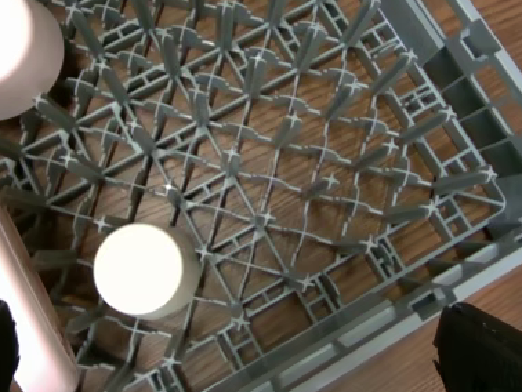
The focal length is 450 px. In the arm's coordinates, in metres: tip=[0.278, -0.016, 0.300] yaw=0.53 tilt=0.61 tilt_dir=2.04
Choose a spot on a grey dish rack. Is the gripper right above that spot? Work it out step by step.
Grey dish rack: at (213, 83)
Spot straight below the gripper: (212, 266)
Offset right in the image ≈ -0.002 m
Offset up in the image ≈ 0.162 m
Image right, in the arm's axes = (cos(yaw), sin(yaw)) = (cos(0.53), sin(0.53)) = (0.863, 0.506)
Image up, in the arm's axes = (-sin(yaw), cos(yaw)) = (-0.506, 0.863)
Move = offset right · image right + offset up · image up = -0.002 · (0.863, 0.506) + 0.162 · (-0.506, 0.863) = (-0.084, 0.139) m
Goal = tip + move = (0.278, -0.016) + (-0.084, 0.139) = (0.194, 0.123) m
Distance to move = √((-0.084)² + 0.139²) = 0.162 m
Lined up (within 0.02 m)? 0.162 ≥ 0.02, so no
